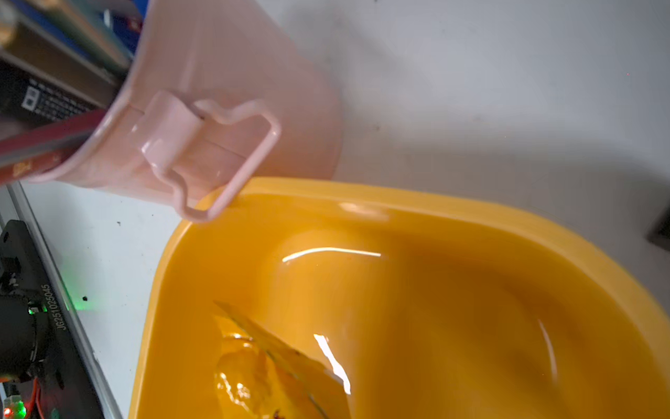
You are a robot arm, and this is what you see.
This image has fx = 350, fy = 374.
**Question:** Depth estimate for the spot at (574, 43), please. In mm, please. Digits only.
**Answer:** 150

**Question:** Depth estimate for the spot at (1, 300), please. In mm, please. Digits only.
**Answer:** 235

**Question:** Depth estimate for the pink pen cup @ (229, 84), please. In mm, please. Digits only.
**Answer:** 103

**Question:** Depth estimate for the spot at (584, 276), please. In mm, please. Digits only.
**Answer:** 87

